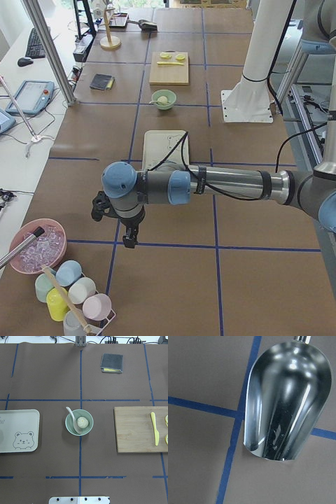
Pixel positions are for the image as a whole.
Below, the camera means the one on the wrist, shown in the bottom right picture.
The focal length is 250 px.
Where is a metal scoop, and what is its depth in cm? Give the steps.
Pixel: (289, 404)
Endpoints: (247, 380), (330, 390)
Apparent size = sqrt((330 - 247)**2 + (390 - 380)**2) = 84 px
Actual size ~ 9.7 cm
Distance = focal length * actual size / apparent size = 250 * 9.7 / 84 = 28.9 cm
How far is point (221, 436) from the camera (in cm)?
33.8
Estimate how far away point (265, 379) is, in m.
0.30
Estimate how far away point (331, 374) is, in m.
0.29
